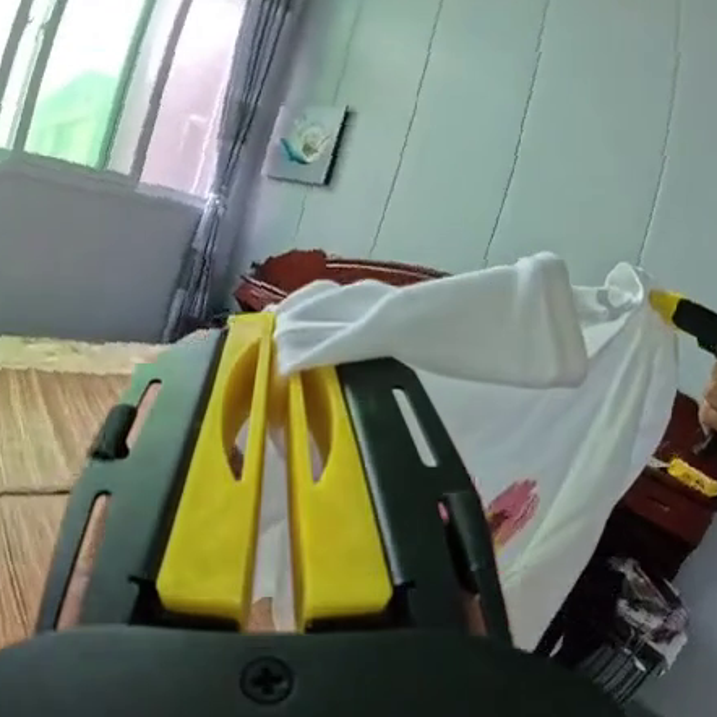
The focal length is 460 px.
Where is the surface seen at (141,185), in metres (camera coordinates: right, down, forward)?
(-1.317, -1.076, 2.486)

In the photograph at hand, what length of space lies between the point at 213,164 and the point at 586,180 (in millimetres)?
2307

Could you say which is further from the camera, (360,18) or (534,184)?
(360,18)

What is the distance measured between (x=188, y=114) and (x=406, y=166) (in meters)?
1.571

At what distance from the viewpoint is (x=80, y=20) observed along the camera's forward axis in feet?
6.178

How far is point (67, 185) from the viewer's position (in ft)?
6.894

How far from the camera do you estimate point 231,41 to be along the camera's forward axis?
2618 millimetres

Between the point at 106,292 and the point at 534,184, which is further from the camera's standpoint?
the point at 106,292

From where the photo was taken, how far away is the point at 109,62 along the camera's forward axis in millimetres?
2125

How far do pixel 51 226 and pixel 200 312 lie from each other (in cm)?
111.2

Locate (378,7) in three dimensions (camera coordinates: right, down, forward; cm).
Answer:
(22.1, -212.8, 232.4)

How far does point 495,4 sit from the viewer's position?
1.863 meters

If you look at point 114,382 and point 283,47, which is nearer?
point 114,382

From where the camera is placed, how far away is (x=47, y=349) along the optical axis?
156.4cm

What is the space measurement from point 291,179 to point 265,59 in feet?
3.022

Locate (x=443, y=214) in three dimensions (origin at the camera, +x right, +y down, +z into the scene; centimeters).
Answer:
(41.8, -66.7, 210.3)

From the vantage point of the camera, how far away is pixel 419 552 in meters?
0.072

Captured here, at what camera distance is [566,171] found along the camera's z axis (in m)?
1.715

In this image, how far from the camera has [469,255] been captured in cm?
201.6

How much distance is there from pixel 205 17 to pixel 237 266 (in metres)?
1.775

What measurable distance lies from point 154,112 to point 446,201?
1.928 metres
